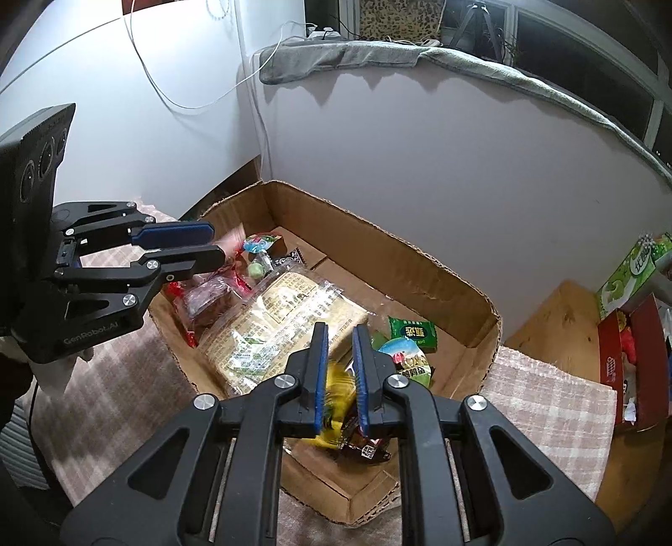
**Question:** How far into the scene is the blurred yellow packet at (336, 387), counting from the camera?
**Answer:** Looking through the camera, the blurred yellow packet at (336, 387) is about 139 mm away.

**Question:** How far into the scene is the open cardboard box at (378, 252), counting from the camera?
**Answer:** Looking through the camera, the open cardboard box at (378, 252) is about 211 mm away.

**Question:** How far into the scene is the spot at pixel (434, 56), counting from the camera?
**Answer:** Looking through the camera, the spot at pixel (434, 56) is about 335 mm away.

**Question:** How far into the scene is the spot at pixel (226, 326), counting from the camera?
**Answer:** Looking through the camera, the spot at pixel (226, 326) is about 183 mm away.

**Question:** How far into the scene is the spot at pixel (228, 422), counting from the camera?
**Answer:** Looking through the camera, the spot at pixel (228, 422) is about 62 mm away.

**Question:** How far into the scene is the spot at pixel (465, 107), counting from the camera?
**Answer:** Looking through the camera, the spot at pixel (465, 107) is about 388 mm away.

